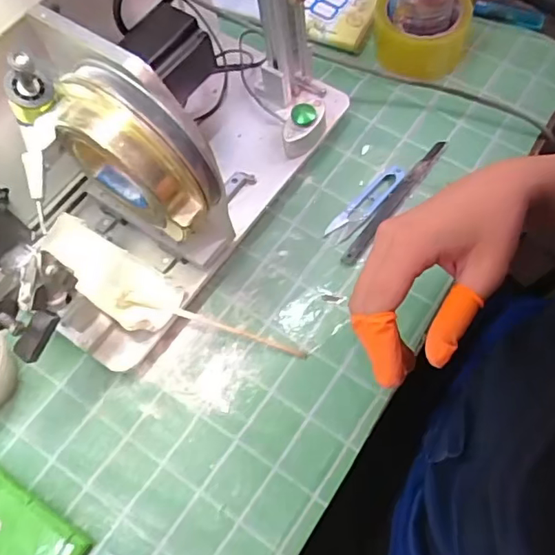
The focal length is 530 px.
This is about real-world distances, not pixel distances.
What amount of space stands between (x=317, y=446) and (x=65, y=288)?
8.72 inches

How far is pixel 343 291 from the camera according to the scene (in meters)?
0.475

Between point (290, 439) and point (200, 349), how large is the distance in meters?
0.112

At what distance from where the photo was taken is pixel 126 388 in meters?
0.460

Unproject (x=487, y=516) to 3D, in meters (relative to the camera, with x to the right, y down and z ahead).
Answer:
(0.161, 0.182, 0.387)

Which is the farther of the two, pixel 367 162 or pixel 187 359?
pixel 367 162

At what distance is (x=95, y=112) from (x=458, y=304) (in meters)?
0.254

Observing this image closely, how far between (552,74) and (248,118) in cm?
32.9

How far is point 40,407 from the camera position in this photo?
1.507 ft

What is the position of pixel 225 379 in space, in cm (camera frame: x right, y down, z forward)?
(-4.3, 8.7, 45.4)

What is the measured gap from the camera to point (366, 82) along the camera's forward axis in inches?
22.43

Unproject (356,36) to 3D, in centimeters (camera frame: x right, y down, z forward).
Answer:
(8.7, -26.4, 59.0)

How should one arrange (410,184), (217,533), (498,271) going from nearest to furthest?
(498,271), (217,533), (410,184)

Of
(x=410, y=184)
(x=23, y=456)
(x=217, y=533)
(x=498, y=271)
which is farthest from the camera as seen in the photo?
(x=410, y=184)

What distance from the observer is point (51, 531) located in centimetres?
41.1

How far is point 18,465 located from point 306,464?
0.756 ft

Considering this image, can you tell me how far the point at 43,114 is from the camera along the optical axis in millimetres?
361

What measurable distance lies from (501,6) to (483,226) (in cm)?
40.7

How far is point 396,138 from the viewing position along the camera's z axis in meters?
0.539

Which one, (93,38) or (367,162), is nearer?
(93,38)

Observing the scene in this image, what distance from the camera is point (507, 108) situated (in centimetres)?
54.0

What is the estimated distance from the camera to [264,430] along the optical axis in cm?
43.1
